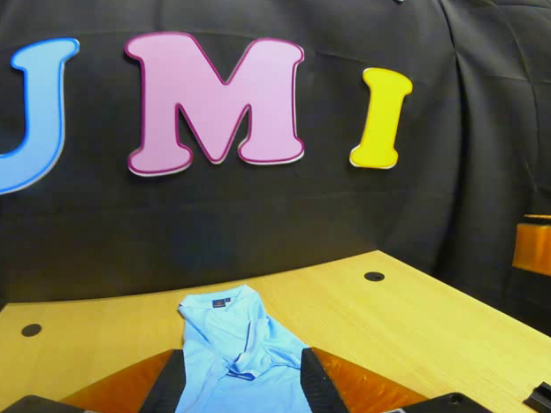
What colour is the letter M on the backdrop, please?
The letter M is pink with a darker pink or purple edge.
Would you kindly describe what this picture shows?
A gripper's two fingers reach towards a light blue garment on a light wooden table, with large colourful letters on a black cloth backdrop behind it.
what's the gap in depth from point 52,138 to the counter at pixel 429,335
Roughly 7.7 cm.
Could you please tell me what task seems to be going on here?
The gripper seems to be about to handle or fold a piece of clothing lying on the table.
